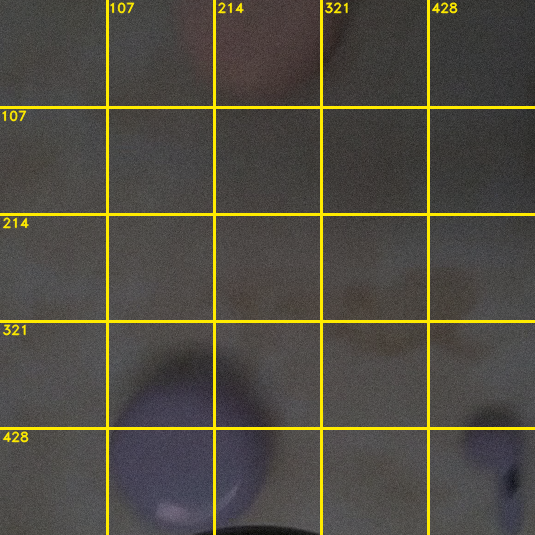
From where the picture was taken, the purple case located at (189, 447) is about 8.5 in away.
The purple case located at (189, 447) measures 2.0 in across.
